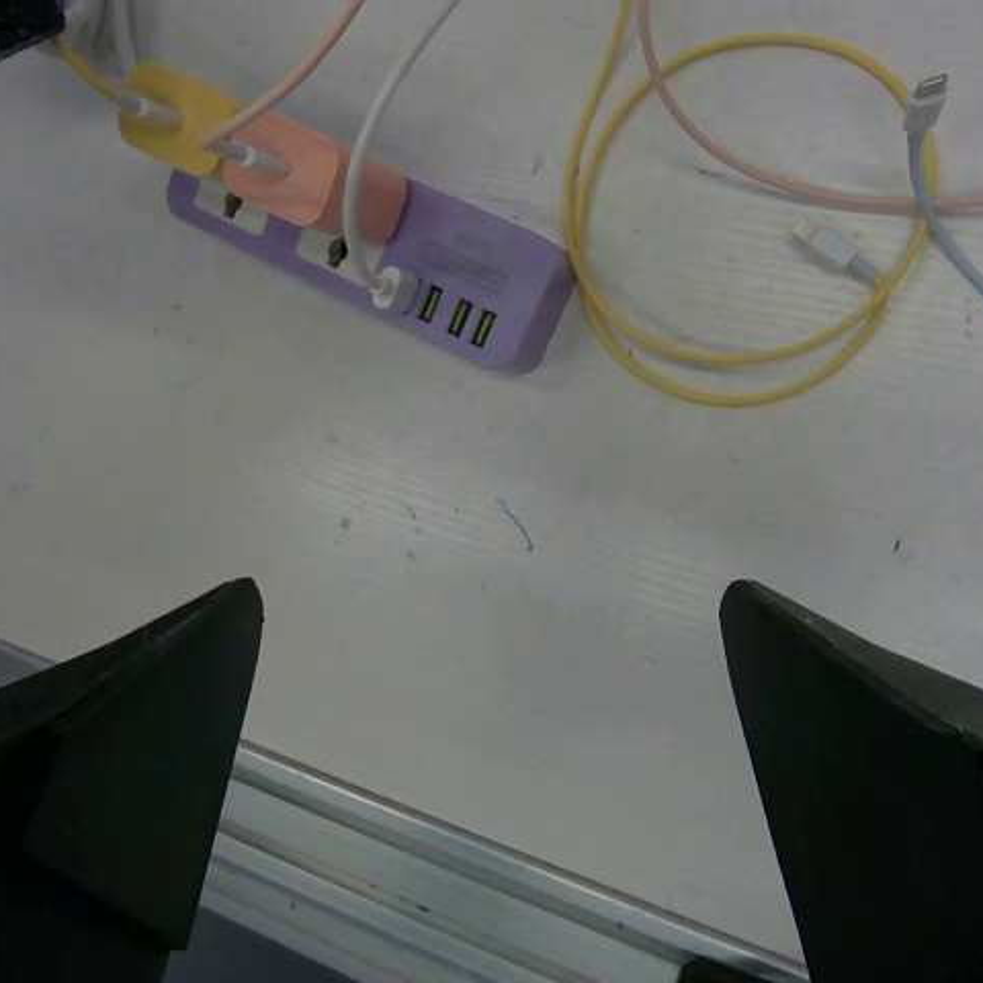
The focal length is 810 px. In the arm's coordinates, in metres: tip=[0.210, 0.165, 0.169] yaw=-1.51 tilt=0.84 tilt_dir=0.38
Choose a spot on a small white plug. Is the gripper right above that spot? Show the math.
Small white plug: at (396, 285)
Spot straight below the gripper: (640, 516)
Error right in the picture ≈ -0.072 m
Error up in the picture ≈ 0.080 m
Picture right, in the arm's axes = (cos(yaw), sin(yaw)) = (cos(-1.51), sin(-1.51)) = (0.061, -0.998)
Picture up, in the arm's axes = (-sin(yaw), cos(yaw)) = (0.998, 0.061)
Move = error right × picture right + error up × picture up = -0.072 × (0.061, -0.998) + 0.080 × (0.998, 0.061) = (0.075, 0.077) m
New position = tip + move = (0.210, 0.165) + (0.075, 0.077) = (0.285, 0.242) m
Distance to move = √(0.075² + 0.077²) = 0.107 m
Lined up (within 0.02 m)? 0.107 ≥ 0.02, so no
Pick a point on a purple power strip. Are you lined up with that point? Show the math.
Purple power strip: at (496, 281)
Spot straight below the gripper: (640, 516)
Error right in the picture ≈ -0.043 m
Error up in the picture ≈ 0.082 m
Picture right, in the arm's axes = (cos(yaw), sin(yaw)) = (cos(-1.51), sin(-1.51)) = (0.061, -0.998)
Picture up, in the arm's axes = (-sin(yaw), cos(yaw)) = (0.998, 0.061)
Move = error right × picture right + error up × picture up = -0.043 × (0.061, -0.998) + 0.082 × (0.998, 0.061) = (0.079, 0.048) m
New position = tip + move = (0.210, 0.165) + (0.079, 0.048) = (0.289, 0.213) m
Distance to move = √(0.079² + 0.048²) = 0.092 m
Lined up (within 0.02 m)? 0.092 ≥ 0.02, so no
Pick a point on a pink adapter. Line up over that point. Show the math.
Pink adapter: at (306, 195)
Spot straight below the gripper: (640, 516)
Error right in the picture ≈ -0.087 m
Error up in the picture ≈ 0.102 m
Picture right, in the arm's axes = (cos(yaw), sin(yaw)) = (cos(-1.51), sin(-1.51)) = (0.061, -0.998)
Picture up, in the arm's axes = (-sin(yaw), cos(yaw)) = (0.998, 0.061)
Move = error right × picture right + error up × picture up = -0.087 × (0.061, -0.998) + 0.102 × (0.998, 0.061) = (0.096, 0.093) m
New position = tip + move = (0.210, 0.165) + (0.096, 0.093) = (0.306, 0.258) m
Distance to move = √(0.096² + 0.093²) = 0.134 m
Already lined up (within 0.02 m)? 0.134 ≥ 0.02, so no
